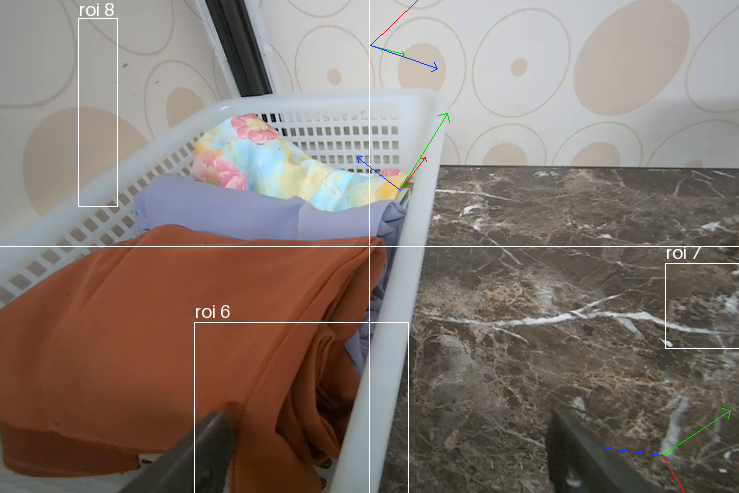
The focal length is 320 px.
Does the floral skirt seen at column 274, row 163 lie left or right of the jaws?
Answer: left
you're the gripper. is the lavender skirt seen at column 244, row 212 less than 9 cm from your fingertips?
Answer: nope
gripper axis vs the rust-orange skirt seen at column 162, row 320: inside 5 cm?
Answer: nope
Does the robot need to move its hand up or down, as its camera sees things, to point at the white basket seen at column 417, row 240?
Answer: up
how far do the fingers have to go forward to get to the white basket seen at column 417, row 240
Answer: around 8.0 cm
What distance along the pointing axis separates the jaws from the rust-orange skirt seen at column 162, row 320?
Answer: around 4.8 cm
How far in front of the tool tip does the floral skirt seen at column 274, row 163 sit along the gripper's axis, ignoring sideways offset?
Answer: around 22.7 cm
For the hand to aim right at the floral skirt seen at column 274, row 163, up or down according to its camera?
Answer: up
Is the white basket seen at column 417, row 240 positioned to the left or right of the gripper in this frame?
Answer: right
